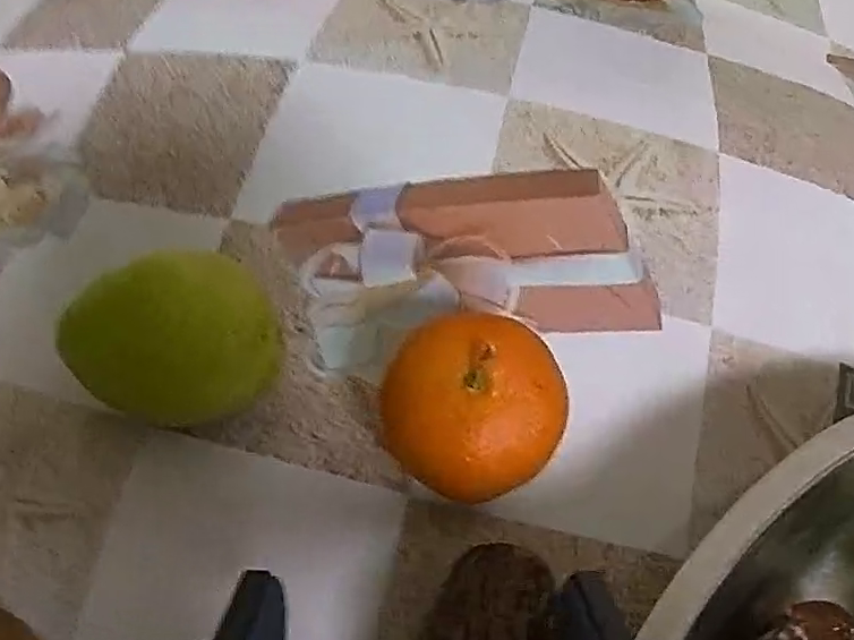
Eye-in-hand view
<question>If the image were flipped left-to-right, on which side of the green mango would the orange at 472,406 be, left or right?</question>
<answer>left</answer>
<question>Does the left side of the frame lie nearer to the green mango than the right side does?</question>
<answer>yes</answer>
